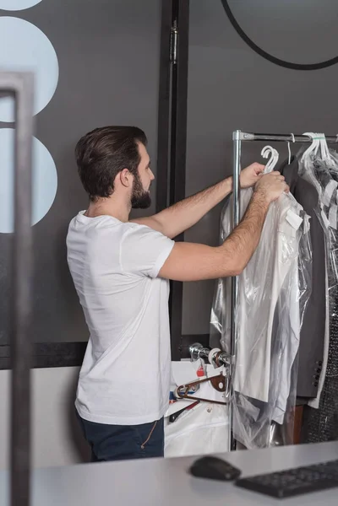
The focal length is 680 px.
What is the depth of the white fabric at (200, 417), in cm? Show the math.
Endpoints: (198, 359), (197, 455)
Real span ≈ 39.2 cm
Span in pixels = √((198 − 197)² + (455 − 359)²) = 96 px
Depth = focal length × real span ÷ span in pixels = 680 × 39.2 ÷ 96 = 277.7 cm
